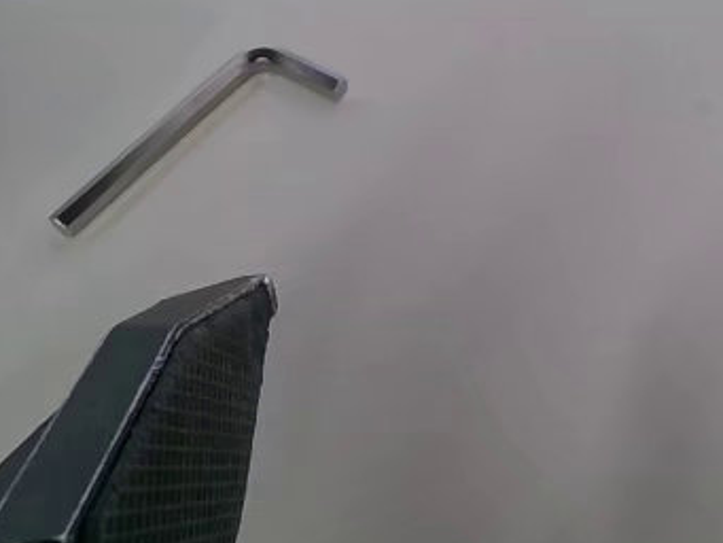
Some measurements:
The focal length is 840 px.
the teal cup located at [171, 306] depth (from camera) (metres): not in the image
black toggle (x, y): not in frame
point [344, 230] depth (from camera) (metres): 0.178
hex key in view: yes
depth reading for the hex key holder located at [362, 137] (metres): not in this picture
